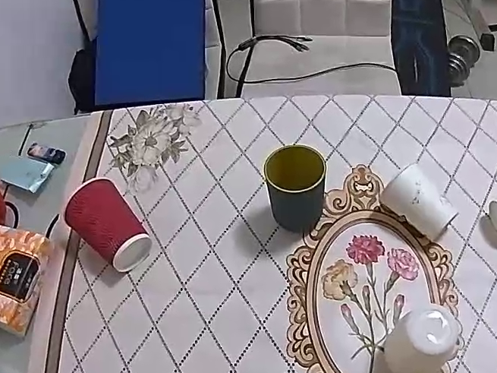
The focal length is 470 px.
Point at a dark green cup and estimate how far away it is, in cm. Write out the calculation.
Location: (294, 185)
Opposite edges: (290, 232), (296, 144)
Size in pixels = sqrt((296 - 290)^2 + (232 - 144)^2) = 88 px
True size ≈ 11.3 cm
Distance from the camera = focal length * true size / size in pixels = 470 * 11.3 / 88 = 60.4 cm
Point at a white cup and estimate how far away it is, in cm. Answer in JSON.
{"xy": [423, 343], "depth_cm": 44.2}
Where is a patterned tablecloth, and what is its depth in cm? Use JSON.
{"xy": [214, 348], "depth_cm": 53.8}
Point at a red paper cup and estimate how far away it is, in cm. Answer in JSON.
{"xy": [104, 224], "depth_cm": 54.7}
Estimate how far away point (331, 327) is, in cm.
54.4
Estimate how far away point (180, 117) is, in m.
0.72
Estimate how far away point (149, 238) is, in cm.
57.5
